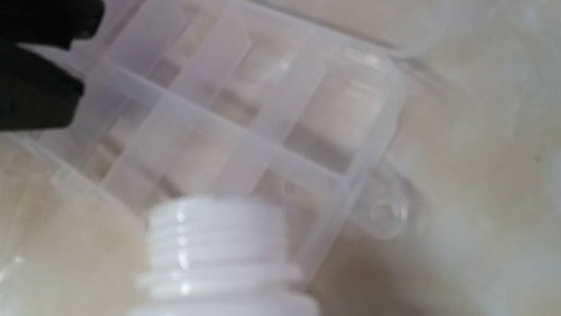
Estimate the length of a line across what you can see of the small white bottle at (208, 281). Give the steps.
True span ≈ 2.6 cm
Edges: (138, 281), (297, 281)
Apparent span = 297 − 138 = 159 px
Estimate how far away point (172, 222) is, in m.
0.086
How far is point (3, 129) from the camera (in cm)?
13.1
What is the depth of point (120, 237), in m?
0.141
